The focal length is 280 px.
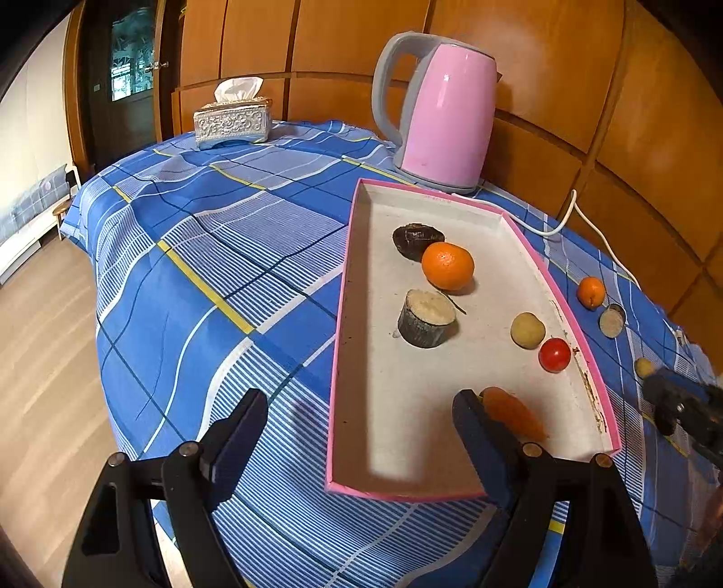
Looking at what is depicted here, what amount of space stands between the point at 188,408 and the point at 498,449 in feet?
0.604

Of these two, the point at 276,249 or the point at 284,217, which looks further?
the point at 284,217

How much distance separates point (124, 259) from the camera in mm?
209

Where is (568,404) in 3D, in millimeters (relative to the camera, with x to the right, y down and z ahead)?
(154, 66, 154)

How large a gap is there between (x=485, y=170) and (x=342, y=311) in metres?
0.502

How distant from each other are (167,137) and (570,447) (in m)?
2.130

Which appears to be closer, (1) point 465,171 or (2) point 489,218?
(2) point 489,218

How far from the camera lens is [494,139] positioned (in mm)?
414

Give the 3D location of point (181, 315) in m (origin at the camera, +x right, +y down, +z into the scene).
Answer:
(-0.128, 0.000, 0.171)

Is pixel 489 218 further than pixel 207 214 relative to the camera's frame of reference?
Yes

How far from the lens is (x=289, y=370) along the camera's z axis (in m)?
0.151

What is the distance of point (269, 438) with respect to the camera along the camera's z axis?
0.133 metres

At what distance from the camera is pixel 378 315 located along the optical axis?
0.187 meters

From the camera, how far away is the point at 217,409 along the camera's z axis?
5.78 inches

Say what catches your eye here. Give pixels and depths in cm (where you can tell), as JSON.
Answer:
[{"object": "dark fruit", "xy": [416, 240], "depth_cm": 21.5}, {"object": "pink-rimmed tray", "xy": [344, 317]}, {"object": "yellow-brown fruit", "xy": [528, 330], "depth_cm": 17.4}, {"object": "red tomato", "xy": [555, 355], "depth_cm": 16.4}, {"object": "tissue box", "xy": [233, 120], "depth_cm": 42.5}, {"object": "pink kettle", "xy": [448, 122], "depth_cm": 29.4}]

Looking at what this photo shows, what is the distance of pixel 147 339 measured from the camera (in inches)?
7.03

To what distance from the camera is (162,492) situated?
0.053m

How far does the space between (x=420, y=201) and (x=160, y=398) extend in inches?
12.71
